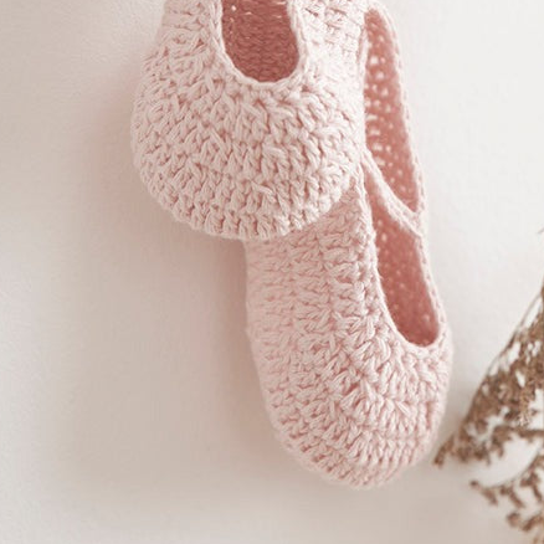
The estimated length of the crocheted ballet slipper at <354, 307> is 11.0 cm.
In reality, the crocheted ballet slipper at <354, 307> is 4.5 cm wide.
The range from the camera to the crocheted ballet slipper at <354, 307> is 47.1 cm.
